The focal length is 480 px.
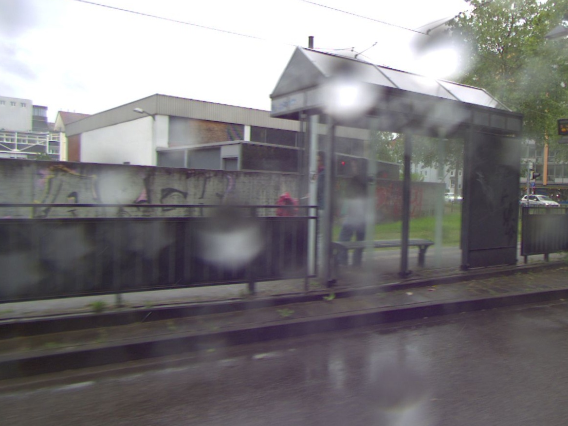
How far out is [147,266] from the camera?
5096mm

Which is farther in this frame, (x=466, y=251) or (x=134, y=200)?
(x=134, y=200)

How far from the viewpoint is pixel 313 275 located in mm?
6211

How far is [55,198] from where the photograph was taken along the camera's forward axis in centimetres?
1299

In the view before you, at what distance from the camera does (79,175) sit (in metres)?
13.2

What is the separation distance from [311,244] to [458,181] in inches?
117

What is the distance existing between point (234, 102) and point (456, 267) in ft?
55.7

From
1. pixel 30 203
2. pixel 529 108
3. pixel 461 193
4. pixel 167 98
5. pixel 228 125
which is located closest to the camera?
pixel 461 193

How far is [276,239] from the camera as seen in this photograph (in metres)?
5.82

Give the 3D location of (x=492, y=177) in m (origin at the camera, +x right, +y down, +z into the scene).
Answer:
(3.55, -0.58, 7.84)

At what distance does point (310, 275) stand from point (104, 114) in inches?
885

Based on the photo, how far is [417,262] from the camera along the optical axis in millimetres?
7778

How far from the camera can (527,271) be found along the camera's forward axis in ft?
26.2

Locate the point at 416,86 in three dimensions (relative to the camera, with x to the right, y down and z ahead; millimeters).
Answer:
(2075, -1897, 7271)

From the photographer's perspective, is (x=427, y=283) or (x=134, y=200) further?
(x=134, y=200)

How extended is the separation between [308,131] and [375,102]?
3.26 feet

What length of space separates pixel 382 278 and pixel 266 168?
10.1m

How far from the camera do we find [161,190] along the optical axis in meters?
14.2

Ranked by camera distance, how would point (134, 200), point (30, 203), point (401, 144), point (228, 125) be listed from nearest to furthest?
point (401, 144) → point (30, 203) → point (134, 200) → point (228, 125)

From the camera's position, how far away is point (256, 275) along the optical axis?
5.70m

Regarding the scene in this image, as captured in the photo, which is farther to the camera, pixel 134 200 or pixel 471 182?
pixel 134 200

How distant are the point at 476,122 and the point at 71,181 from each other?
34.0 feet

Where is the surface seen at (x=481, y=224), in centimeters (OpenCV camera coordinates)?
(328, 18, 771)
